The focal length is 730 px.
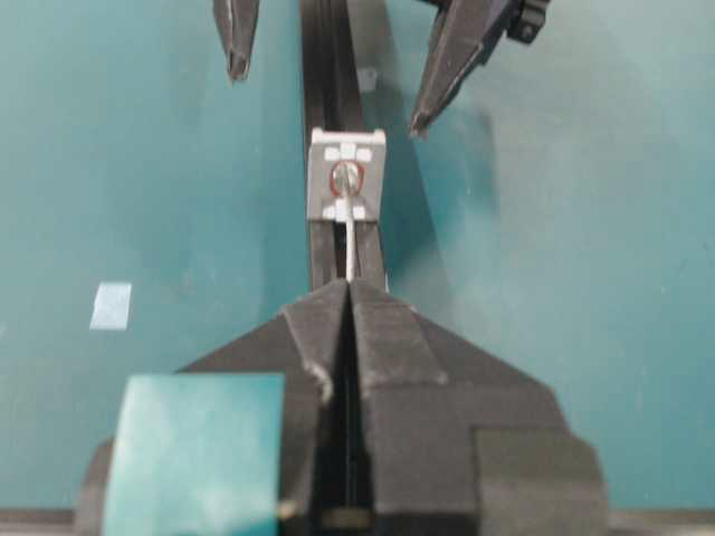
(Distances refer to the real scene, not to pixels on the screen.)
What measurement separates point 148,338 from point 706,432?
0.160 meters

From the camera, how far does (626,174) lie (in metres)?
0.277

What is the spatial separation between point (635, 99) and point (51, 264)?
0.242m

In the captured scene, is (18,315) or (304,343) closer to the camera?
(304,343)

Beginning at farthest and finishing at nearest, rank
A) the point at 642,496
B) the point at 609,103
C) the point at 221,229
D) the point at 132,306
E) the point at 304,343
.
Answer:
the point at 609,103 > the point at 221,229 > the point at 132,306 > the point at 642,496 > the point at 304,343

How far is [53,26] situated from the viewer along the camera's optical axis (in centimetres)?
30.2

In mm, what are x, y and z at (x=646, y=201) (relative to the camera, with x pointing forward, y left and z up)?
(268, -108, 28)

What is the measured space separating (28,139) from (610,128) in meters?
0.223

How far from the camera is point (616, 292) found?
0.236 meters

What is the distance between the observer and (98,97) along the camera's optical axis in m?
0.274

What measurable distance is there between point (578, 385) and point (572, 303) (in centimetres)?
3.1

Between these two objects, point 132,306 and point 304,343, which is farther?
point 132,306

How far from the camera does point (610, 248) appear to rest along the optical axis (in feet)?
0.818

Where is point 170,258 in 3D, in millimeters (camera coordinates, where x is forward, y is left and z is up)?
(227, 57, 6)

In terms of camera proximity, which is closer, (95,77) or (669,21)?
(95,77)

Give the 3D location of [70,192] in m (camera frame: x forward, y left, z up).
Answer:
(0.241, 0.094, 0.028)

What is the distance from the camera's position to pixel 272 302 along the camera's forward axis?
0.721 feet

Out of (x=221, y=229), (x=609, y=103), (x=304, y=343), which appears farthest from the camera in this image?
(x=609, y=103)

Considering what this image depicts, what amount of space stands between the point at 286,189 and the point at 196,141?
4.1 centimetres

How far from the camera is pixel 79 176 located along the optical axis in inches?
9.70

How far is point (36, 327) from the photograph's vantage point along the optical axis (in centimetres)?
20.6

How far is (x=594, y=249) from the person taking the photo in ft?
0.814

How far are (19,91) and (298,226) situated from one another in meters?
0.124
